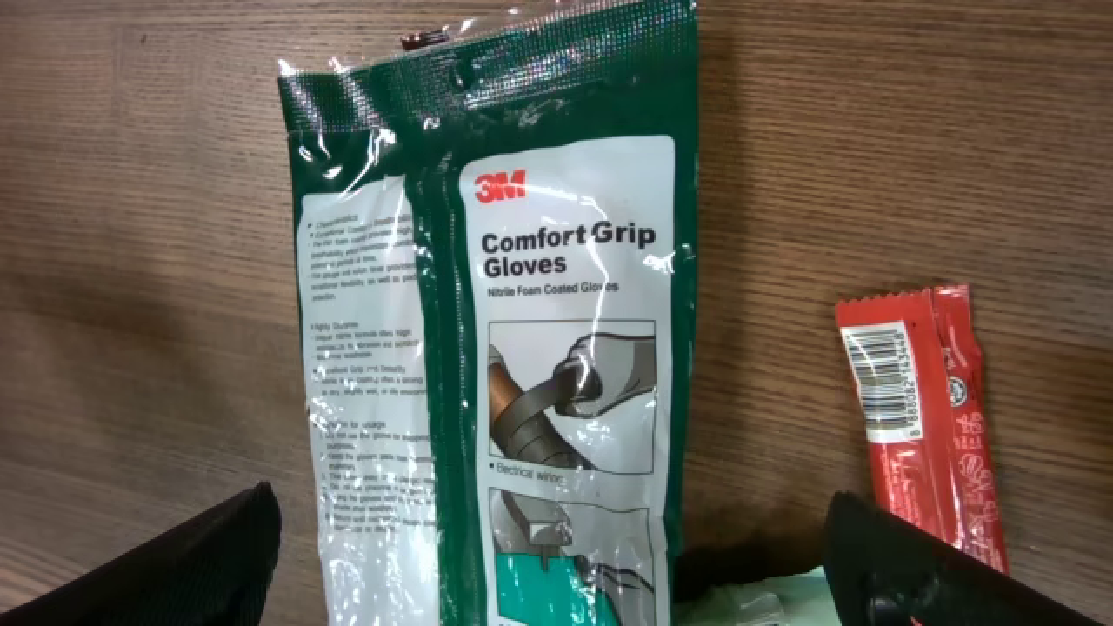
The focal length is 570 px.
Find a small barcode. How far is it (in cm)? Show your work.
Location: (879, 350)
Edges: (872, 325), (900, 438)
Span in pixels = √((900 − 872)² + (438 − 325)²) = 116 px
True span ≈ 3.1 cm
Depth = focal length × true span ÷ span in pixels = 570 × 3.1 ÷ 116 = 15.2 cm
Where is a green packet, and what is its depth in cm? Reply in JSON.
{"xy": [493, 153], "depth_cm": 16.0}
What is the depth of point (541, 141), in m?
0.155
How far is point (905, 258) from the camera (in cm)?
15.9
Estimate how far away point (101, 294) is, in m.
0.224
